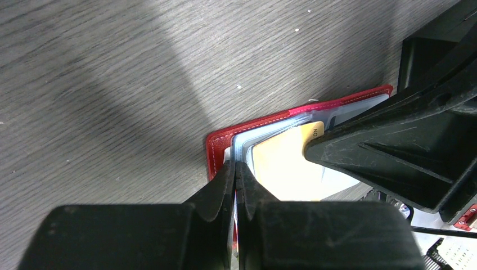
Question: Does the red cover at pixel (217,140) lie closer than 3.1 cm to the tips of the claw?
Answer: Yes

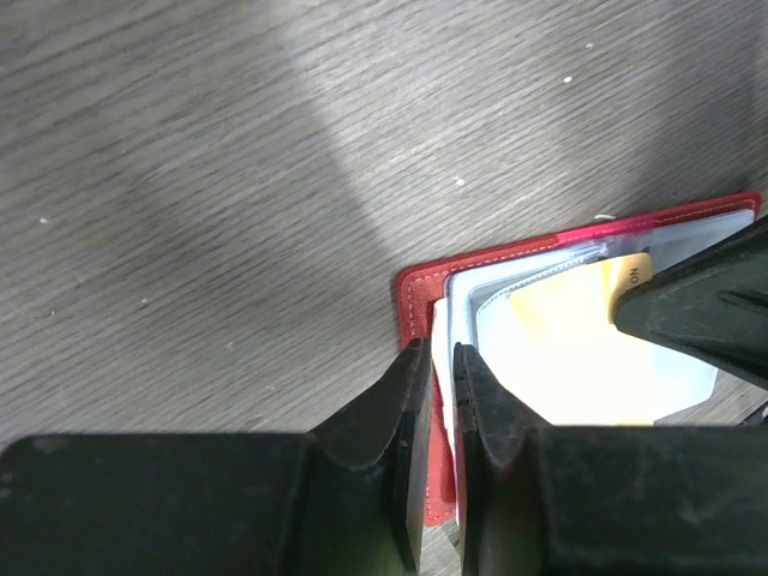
Question: Does the red cover at pixel (421,279) lie closer than 3.9 cm to the tips of the claw?
Answer: Yes

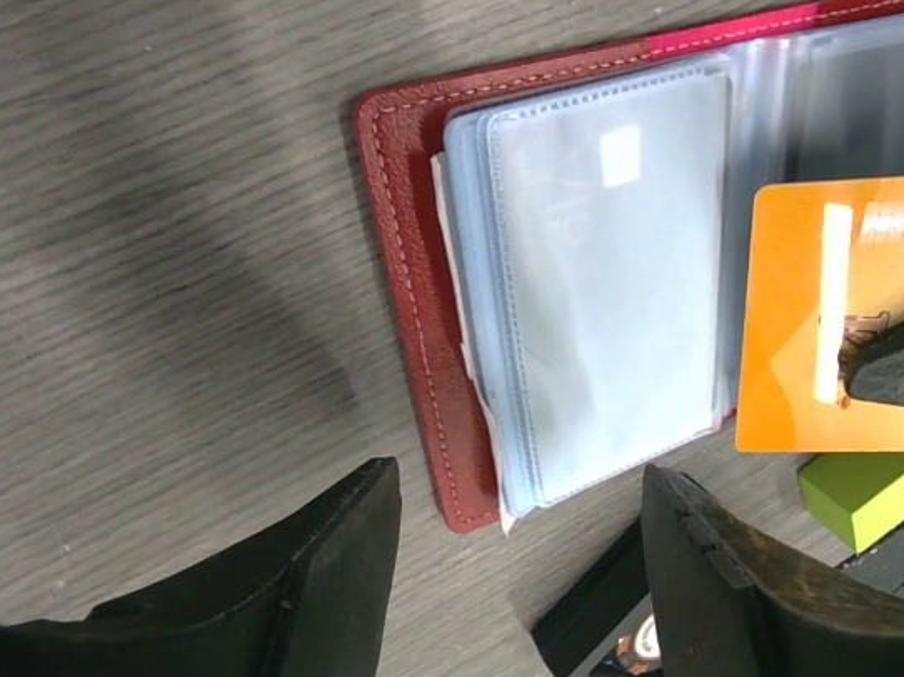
Question: Does the green block at pixel (866,489) lie closer than 10 cm to the tips of the claw?
Answer: No

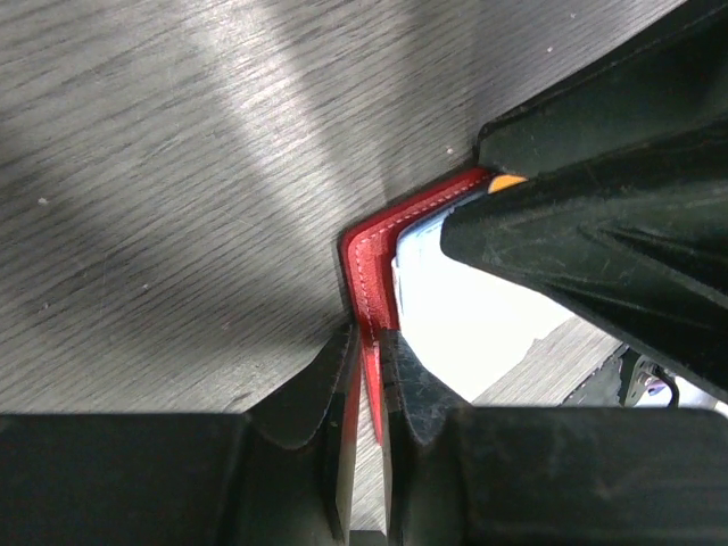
Question: Does the red cover at pixel (370,239) lie closer than 2 cm to the tips of the claw?
Answer: No

